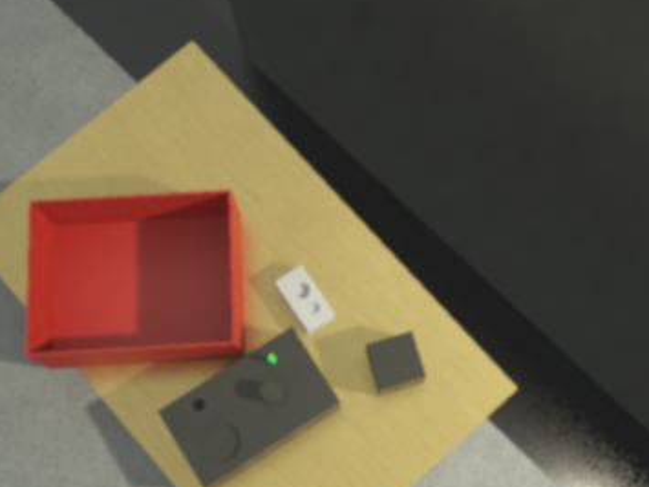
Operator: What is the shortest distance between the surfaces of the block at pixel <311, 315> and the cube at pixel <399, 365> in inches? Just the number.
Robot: 2.1
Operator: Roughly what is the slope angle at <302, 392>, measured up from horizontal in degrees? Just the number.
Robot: 0
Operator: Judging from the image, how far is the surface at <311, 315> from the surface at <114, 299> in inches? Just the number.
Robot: 9.1
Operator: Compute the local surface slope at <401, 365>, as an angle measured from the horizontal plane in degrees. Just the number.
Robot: 0
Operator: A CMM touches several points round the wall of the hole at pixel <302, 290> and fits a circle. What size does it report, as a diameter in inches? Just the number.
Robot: 0.7
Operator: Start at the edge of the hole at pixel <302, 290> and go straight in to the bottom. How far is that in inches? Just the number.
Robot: 0.3
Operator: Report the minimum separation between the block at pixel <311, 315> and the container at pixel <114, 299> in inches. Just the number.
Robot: 1.5
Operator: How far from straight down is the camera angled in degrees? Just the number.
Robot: 16
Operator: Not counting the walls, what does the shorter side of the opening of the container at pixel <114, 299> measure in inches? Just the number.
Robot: 6.5
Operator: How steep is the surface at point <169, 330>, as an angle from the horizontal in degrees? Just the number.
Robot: 0
